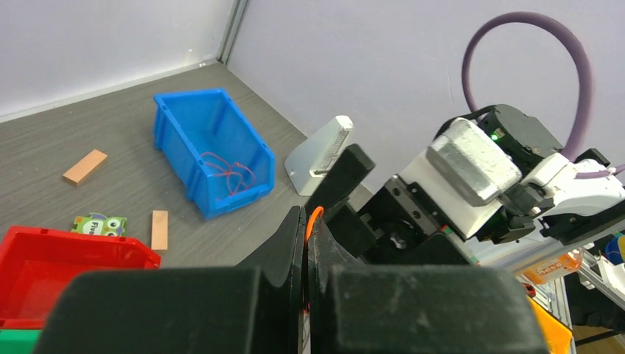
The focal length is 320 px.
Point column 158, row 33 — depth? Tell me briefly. Estimated at 721 mm.
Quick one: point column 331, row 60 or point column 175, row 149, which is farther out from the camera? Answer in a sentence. Point column 331, row 60 is more distant.
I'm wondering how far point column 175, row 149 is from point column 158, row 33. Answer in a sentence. They're about 313 mm apart.
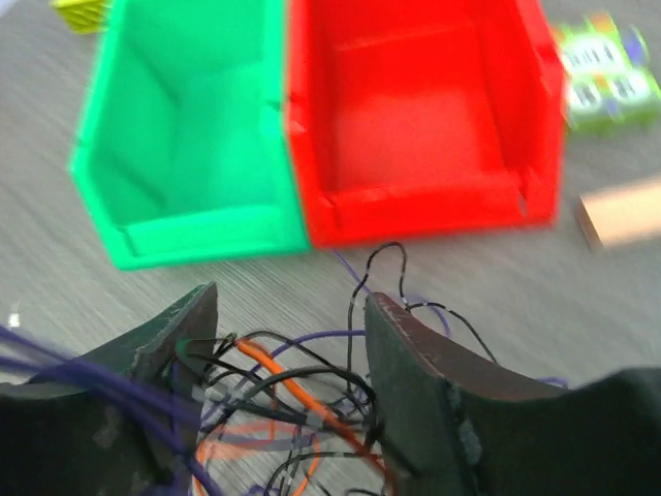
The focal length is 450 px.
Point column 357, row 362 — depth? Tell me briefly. Estimated at 240 mm.
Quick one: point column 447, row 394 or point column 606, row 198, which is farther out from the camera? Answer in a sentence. Point column 606, row 198 is more distant.
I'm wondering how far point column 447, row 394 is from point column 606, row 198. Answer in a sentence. They're about 211 mm apart.
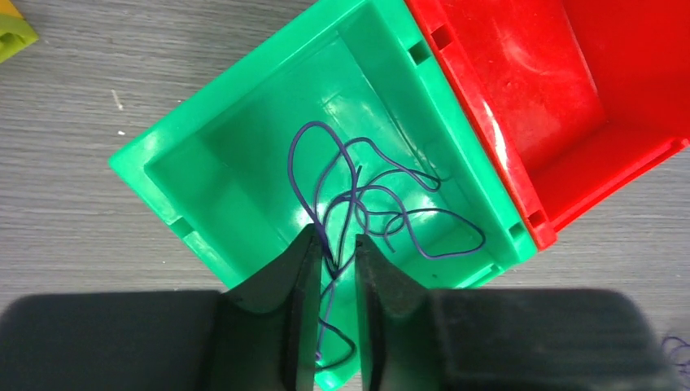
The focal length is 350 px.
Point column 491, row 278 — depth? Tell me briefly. Estimated at 203 mm.
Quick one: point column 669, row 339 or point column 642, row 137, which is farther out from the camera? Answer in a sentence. Point column 669, row 339 is more distant.
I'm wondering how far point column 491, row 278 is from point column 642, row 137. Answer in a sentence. They're about 124 mm apart.
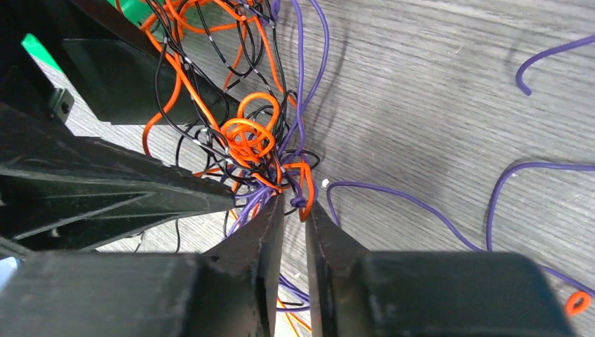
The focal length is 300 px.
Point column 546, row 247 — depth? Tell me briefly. Estimated at 118 mm.
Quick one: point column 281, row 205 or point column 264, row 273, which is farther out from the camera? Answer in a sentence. Point column 281, row 205 is more distant.
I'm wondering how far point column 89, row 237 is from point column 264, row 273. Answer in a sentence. They're about 82 mm apart.
